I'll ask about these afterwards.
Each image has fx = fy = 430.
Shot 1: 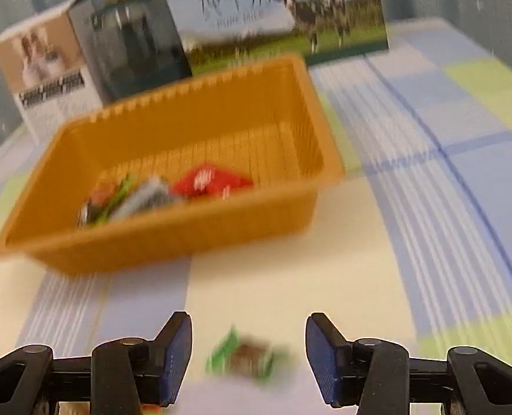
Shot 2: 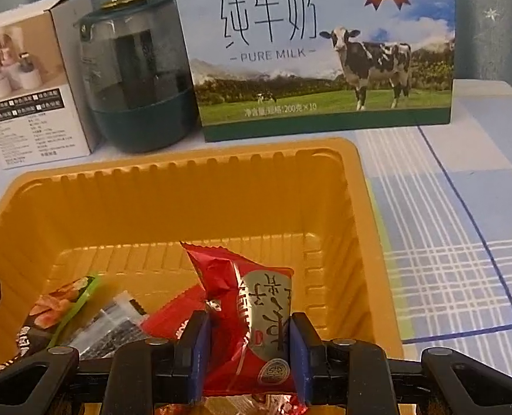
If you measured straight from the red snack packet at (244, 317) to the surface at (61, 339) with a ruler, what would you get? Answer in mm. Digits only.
180
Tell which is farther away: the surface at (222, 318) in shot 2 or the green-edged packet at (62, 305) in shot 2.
green-edged packet at (62, 305) in shot 2
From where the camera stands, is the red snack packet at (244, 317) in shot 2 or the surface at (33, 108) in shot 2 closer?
red snack packet at (244, 317) in shot 2
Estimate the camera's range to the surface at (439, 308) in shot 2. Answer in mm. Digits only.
261
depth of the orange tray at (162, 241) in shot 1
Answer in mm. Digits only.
308
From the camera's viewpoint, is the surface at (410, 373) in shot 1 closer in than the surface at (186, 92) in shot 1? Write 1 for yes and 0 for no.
1
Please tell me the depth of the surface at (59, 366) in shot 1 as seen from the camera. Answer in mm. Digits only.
84
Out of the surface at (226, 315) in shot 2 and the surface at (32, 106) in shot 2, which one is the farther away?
surface at (32, 106) in shot 2
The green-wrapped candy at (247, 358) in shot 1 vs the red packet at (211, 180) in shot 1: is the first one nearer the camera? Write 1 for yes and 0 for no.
1
